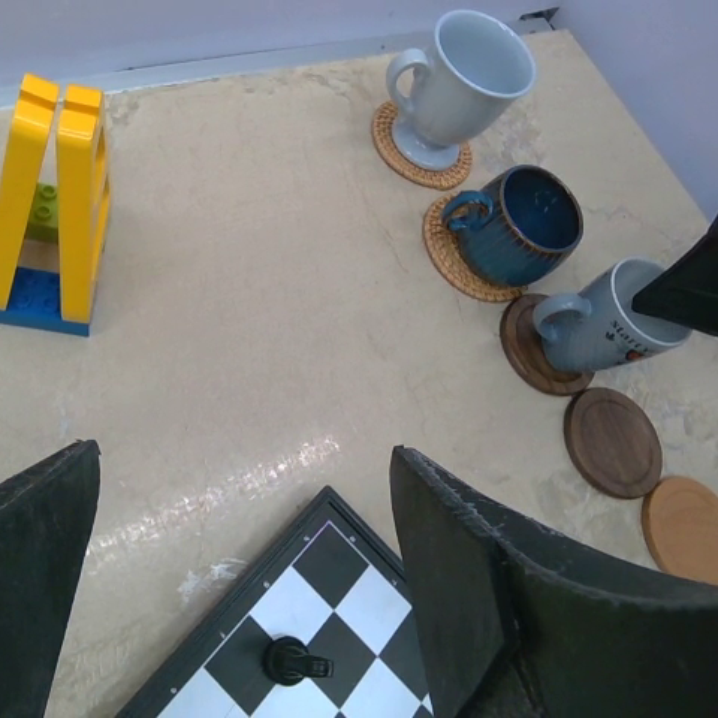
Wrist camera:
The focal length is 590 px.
Prompt: How much is the width of the dark teal cup?
Response: about 0.094 meters

Prompt: Compute the norm of the vector from the woven coaster at (450, 178) to the dark teal cup at (507, 232).
Response: about 0.113 meters

Prompt: Which of these two is further from the camera: the dark teal cup, the woven coaster at (450, 178)?
Response: the woven coaster

